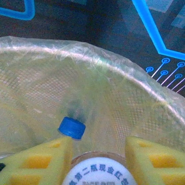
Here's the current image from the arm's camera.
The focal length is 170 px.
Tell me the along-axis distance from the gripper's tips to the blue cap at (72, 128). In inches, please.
3.4 inches
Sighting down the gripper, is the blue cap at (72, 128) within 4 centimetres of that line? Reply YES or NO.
NO
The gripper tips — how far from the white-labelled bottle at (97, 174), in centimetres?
2.6 centimetres
